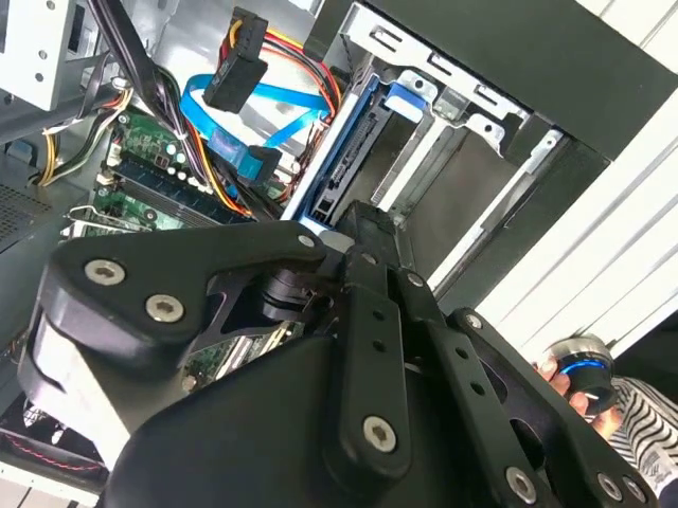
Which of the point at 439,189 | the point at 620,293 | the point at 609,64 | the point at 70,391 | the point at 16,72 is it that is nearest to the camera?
the point at 70,391

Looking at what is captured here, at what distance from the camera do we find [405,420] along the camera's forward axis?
70mm

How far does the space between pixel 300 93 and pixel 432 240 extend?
134 millimetres

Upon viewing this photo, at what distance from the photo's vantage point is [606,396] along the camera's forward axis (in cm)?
40.9

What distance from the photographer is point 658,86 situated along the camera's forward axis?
6.12 inches

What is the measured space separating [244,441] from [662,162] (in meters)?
0.41

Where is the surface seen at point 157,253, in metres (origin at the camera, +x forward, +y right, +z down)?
(0.084, -0.036, 0.001)

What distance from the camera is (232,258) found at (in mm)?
95

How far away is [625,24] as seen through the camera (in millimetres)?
300

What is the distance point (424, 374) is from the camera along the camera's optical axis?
9.7 centimetres

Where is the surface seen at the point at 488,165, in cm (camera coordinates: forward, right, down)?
(24.4, 8.8, -5.0)

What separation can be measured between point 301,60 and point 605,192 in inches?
11.38

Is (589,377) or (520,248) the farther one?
(589,377)

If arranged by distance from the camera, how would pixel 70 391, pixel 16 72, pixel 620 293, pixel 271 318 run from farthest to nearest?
pixel 620 293 > pixel 16 72 > pixel 271 318 > pixel 70 391

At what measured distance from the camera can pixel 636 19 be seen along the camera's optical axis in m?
0.30

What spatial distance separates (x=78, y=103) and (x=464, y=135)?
27.5 cm

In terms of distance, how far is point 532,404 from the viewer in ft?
0.34

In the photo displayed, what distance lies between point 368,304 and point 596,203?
0.35 m

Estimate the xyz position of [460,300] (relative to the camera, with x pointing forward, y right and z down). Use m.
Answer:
(0.208, 0.061, 0.024)

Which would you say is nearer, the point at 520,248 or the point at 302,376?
the point at 302,376

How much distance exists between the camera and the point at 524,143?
17.3cm

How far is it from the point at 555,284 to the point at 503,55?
314 mm
